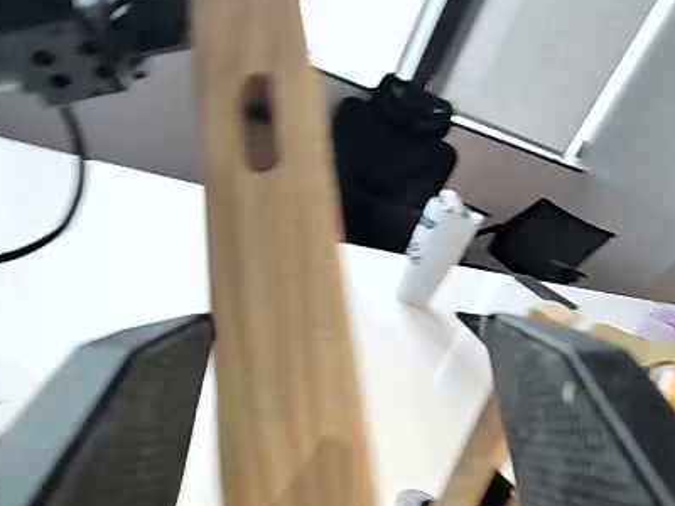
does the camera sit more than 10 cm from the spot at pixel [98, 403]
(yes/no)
No
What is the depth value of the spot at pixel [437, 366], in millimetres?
Around 687 mm
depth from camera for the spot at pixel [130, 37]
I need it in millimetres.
Around 186 mm
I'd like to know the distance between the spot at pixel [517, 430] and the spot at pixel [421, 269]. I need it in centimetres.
Around 75.3 cm
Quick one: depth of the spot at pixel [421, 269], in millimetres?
Around 834 mm
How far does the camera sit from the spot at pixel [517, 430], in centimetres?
Around 8.7 cm
